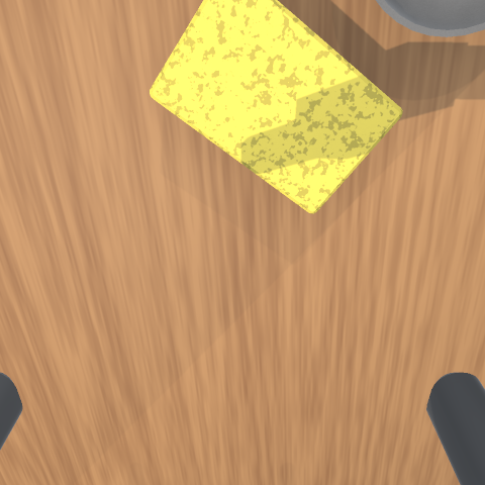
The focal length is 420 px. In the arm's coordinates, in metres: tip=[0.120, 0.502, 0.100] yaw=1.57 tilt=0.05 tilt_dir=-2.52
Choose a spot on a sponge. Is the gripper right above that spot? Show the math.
Sponge: at (274, 97)
Spot straight below the gripper: (245, 180)
Error right in the image ≈ 0.015 m
Error up in the image ≈ 0.055 m
Image right, in the arm's axes = (cos(yaw), sin(yaw)) = (cos(1.57), sin(1.57)) = (0.001, 1.000)
Image up, in the arm's axes = (-sin(yaw), cos(yaw)) = (-1.000, 0.001)
Move = error right × image right + error up × image up = 0.015 × (0.001, 1.000) + 0.055 × (-1.000, 0.001) = (-0.055, 0.015) m
Goal = tip + move = (0.120, 0.502) + (-0.055, 0.015) = (0.065, 0.517) m
Distance to move = √((-0.055)² + 0.015²) = 0.057 m
Lined up (within 0.02 m)? 0.057 ≥ 0.02, so no
